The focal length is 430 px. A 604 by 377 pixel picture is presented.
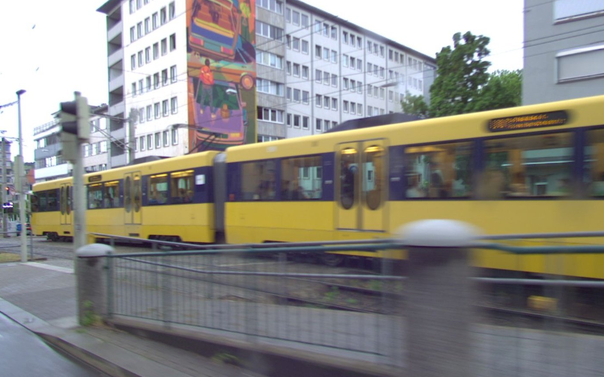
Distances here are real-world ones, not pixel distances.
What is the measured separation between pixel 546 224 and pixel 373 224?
3551 millimetres

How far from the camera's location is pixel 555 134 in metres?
7.54

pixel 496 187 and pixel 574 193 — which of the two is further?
pixel 496 187

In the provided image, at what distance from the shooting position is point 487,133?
834 cm

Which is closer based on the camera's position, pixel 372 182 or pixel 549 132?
pixel 549 132

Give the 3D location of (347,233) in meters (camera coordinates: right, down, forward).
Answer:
(1.09, 1.07, 10.41)

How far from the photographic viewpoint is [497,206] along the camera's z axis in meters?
8.15

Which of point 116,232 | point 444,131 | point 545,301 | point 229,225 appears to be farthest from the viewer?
point 116,232

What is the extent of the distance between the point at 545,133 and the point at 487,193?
1420mm

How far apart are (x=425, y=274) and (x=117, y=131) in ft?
158

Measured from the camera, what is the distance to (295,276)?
10636mm

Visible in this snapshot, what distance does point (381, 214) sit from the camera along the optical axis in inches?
389

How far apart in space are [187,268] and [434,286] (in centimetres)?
699

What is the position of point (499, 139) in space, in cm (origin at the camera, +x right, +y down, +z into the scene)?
(371, -89, 816)

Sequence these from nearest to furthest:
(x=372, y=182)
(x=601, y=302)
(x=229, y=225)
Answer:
(x=601, y=302) < (x=372, y=182) < (x=229, y=225)

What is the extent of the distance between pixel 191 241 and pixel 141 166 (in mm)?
5109

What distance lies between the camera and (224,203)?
46.1ft

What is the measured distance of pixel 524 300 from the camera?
8.12 meters

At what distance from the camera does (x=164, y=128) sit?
4102cm

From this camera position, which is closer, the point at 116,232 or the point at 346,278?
the point at 346,278

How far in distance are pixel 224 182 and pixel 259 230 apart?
7.95ft

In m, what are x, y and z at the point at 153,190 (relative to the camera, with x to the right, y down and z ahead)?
(-5.80, 0.08, 16.90)

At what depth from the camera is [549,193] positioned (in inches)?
300
